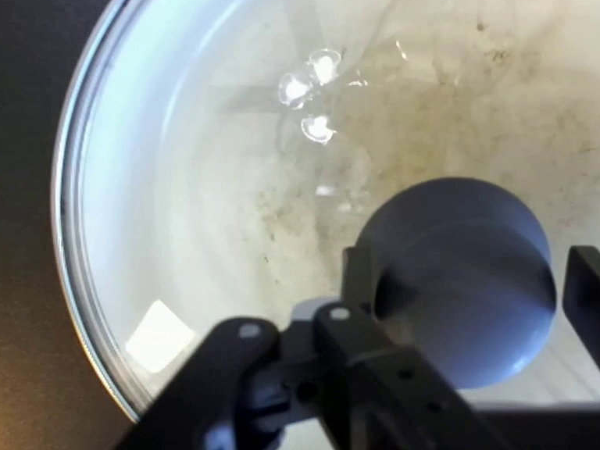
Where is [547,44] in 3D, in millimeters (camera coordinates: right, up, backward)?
(111, 81, -247)

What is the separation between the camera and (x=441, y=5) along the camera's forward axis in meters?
0.247

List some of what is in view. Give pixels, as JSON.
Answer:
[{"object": "metal-rimmed glass lid", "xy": [428, 131]}]

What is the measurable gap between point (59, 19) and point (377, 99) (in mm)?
144

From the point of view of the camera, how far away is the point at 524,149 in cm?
26.4

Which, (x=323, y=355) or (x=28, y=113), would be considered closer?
(x=323, y=355)

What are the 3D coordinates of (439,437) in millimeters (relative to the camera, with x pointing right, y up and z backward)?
(19, -30, -78)

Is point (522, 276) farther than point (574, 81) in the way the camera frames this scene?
No

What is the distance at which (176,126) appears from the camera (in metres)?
0.268

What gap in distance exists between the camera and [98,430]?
1.081ft

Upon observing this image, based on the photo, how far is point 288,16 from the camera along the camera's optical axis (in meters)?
0.254

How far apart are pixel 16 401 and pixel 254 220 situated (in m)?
0.166

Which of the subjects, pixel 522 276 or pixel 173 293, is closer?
pixel 522 276

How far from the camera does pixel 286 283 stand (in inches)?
11.54

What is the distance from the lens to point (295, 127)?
0.887ft

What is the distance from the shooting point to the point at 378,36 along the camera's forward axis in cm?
25.5

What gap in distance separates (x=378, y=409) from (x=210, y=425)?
26 mm

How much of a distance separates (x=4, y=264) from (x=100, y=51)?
0.505 feet
